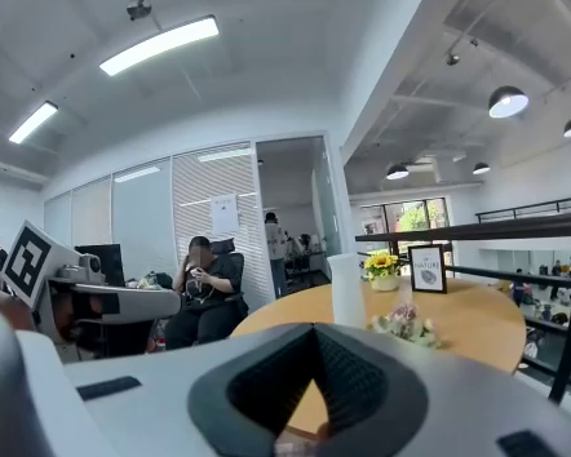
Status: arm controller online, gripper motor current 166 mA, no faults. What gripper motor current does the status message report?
166 mA
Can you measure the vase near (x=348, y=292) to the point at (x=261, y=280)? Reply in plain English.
Estimated: 1.73 meters.
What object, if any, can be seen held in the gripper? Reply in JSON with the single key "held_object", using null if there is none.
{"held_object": null}
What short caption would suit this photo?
Gripper in a bright office
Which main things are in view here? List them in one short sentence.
There is a seated person, a round wooden table, yellow flowers in a pot, a framed sign, a white cylinder, window blinds, railings and ceiling lights.
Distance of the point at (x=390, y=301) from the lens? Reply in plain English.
Roughly 0.61 meters.
